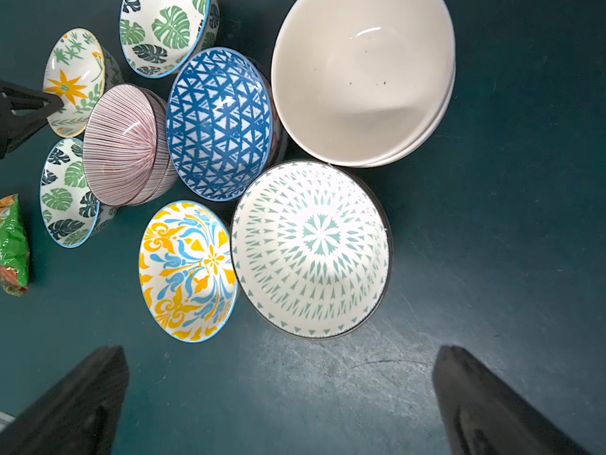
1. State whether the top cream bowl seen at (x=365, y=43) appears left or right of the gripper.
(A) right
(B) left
A
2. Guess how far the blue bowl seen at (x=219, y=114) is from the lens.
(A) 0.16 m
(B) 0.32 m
B
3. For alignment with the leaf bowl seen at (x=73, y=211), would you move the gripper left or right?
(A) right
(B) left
B
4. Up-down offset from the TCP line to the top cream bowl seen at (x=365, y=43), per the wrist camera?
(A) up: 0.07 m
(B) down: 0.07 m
A
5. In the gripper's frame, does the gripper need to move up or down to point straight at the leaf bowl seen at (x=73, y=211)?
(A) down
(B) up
A
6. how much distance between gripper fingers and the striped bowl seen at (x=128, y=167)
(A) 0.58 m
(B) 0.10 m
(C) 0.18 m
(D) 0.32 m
D
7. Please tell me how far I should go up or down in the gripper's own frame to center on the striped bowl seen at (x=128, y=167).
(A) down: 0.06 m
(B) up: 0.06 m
A
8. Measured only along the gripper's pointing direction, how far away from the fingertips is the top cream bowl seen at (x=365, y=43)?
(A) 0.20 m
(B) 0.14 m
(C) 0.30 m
A
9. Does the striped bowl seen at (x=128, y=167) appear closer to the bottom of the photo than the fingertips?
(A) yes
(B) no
B
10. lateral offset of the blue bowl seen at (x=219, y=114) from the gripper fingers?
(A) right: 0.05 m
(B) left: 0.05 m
B
